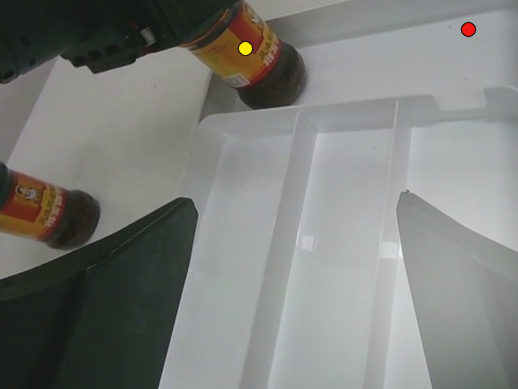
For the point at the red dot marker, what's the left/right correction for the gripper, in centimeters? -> right 12.8cm
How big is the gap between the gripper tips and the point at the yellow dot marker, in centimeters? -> 19.6cm
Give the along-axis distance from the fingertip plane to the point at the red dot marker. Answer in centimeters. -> 19.5cm
